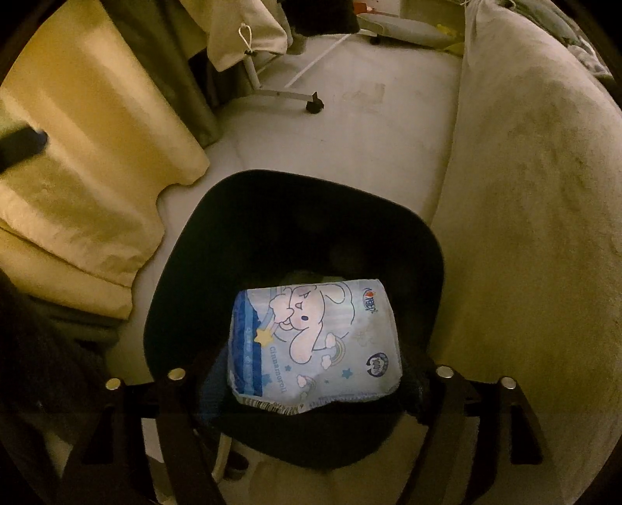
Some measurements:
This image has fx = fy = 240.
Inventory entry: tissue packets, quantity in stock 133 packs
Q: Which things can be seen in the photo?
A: A light blue cartoon packet, a black bin, yellow fabric, a wheeled stand leg and a beige fabric-covered surface are in view.
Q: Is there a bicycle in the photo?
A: No, there is no bicycle in the photo.
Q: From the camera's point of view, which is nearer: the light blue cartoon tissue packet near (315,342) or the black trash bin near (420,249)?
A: The light blue cartoon tissue packet.
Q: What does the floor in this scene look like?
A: It is a pale, smooth floor with faint marks on it.
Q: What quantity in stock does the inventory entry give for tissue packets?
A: 133 packs
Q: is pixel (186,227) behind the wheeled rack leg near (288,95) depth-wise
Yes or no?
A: No.
